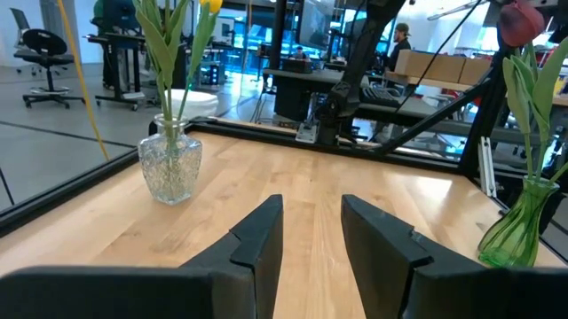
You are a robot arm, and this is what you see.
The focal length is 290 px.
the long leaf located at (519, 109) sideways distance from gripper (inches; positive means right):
10.6
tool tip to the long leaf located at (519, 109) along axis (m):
0.248
